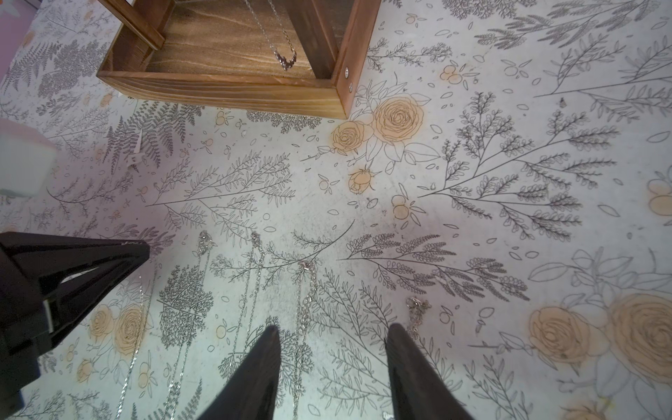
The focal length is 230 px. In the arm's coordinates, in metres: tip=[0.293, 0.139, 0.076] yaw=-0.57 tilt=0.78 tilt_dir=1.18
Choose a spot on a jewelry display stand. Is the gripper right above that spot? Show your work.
Jewelry display stand: pixel (190, 53)
Spot straight below the gripper: (349, 320)
Error right in the picture ≈ -0.183 m
Error up in the picture ≈ 0.260 m
Picture right, in the arm's axes = (cos(yaw), sin(yaw)) = (cos(-0.57), sin(-0.57)) = (0.842, -0.540)
Picture up, in the arm's axes = (-sin(yaw), cos(yaw)) = (0.540, 0.842)
Move = error right × picture right + error up × picture up = -0.183 × (0.842, -0.540) + 0.260 × (0.540, 0.842) = (-0.014, 0.318) m
New position = tip + move = (0.293, 0.139) + (-0.014, 0.318) = (0.279, 0.457) m
Distance to move = √((-0.014)² + 0.318²) = 0.318 m
Lined up (within 0.02 m)? 0.318 ≥ 0.02, so no
